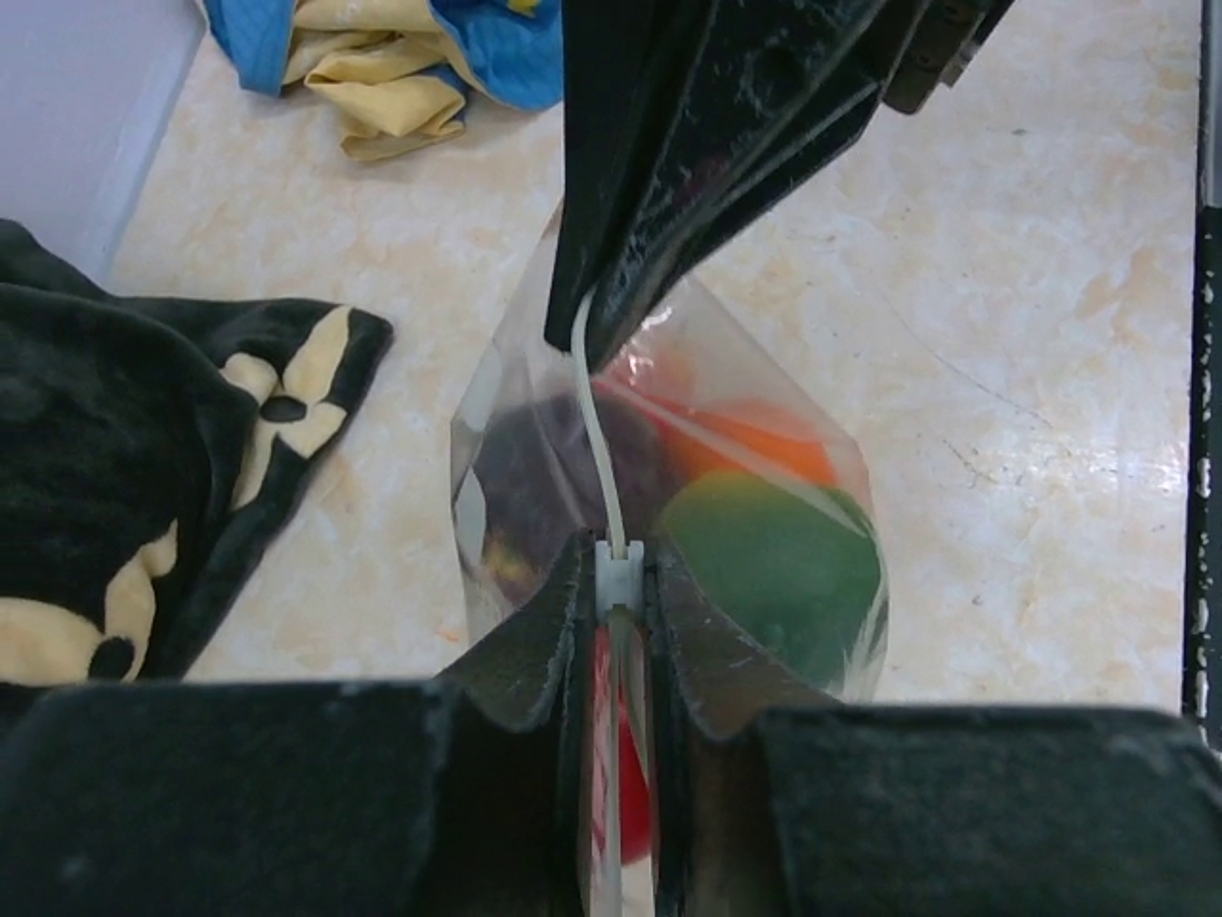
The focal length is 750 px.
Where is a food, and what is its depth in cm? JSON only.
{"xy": [791, 564], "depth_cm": 21.3}
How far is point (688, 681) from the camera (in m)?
0.079
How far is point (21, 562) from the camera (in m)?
0.342
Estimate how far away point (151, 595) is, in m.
0.403
